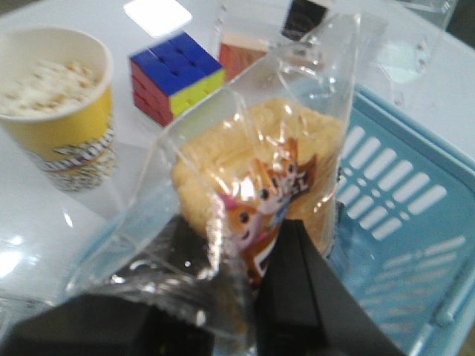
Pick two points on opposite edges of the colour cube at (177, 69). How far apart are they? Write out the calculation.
True size ≈ 12.5 cm
Edge pixels: (134, 101), (205, 50)
Size in the image = √((205 − 134)² + (101 − 50)²) = 87 px
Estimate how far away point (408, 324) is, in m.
0.28
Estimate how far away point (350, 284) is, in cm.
43.3
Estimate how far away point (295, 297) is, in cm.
7.8
